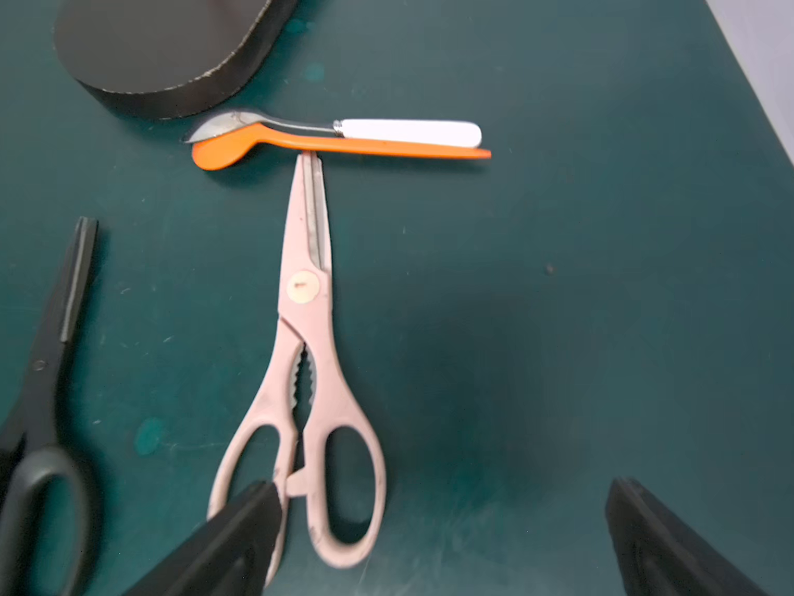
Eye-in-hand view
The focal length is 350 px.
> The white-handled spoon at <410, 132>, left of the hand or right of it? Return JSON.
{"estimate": "left"}
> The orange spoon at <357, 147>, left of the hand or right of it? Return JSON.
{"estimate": "left"}
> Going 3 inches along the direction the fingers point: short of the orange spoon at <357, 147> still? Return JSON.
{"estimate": true}
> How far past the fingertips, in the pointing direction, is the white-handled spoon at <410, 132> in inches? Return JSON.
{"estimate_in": 7.2}
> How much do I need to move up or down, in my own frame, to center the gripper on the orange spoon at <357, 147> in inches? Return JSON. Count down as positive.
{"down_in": -3.0}
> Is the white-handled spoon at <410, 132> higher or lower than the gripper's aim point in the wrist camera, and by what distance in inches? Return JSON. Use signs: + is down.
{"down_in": -3.2}
